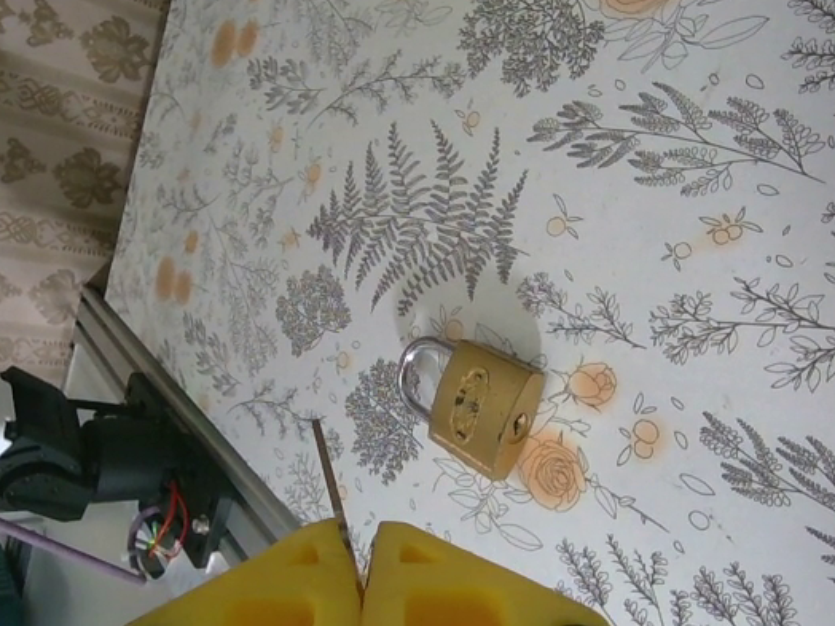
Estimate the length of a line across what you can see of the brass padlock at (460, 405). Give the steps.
Physical span ≈ 4.7 cm
Edge pixels: (443, 445), (487, 346)
Span in pixels = √((487 - 443)² + (445 - 346)²) = 108 px
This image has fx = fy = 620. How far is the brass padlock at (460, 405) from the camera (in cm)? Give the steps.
Depth = focal length · physical span / span in pixels = 620 · 4.7 / 108 = 27.0 cm
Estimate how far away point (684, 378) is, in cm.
21.0
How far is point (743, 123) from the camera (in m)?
0.203
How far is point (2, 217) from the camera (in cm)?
65.9
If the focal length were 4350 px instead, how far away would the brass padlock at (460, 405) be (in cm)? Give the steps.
Depth = focal length · physical span / span in pixels = 4350 · 4.7 / 108 = 189.3 cm
